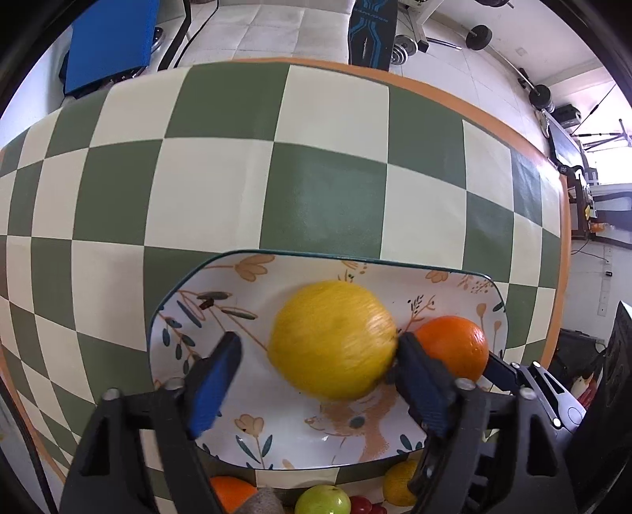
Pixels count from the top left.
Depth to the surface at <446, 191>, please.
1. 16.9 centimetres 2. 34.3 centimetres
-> 1
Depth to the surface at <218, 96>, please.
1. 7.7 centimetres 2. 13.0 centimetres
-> 2
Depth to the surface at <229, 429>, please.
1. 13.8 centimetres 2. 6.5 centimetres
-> 1
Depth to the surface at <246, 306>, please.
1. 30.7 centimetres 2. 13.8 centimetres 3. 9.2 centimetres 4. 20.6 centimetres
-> 2
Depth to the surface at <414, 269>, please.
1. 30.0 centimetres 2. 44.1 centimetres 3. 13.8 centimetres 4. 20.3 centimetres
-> 3
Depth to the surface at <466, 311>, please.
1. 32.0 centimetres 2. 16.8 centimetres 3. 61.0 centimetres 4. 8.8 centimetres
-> 2
